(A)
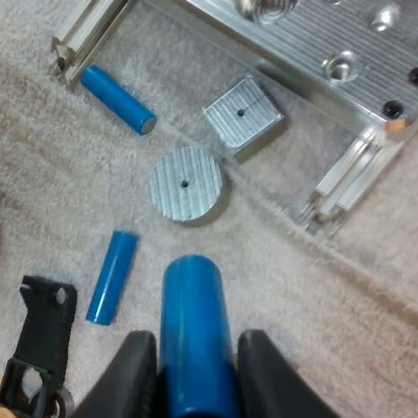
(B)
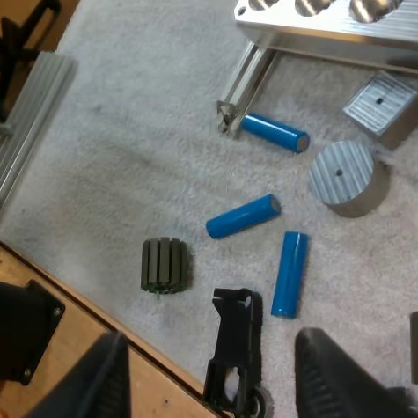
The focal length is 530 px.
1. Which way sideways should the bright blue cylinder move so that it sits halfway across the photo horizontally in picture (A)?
Right.
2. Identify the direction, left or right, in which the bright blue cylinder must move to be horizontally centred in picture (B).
Left.
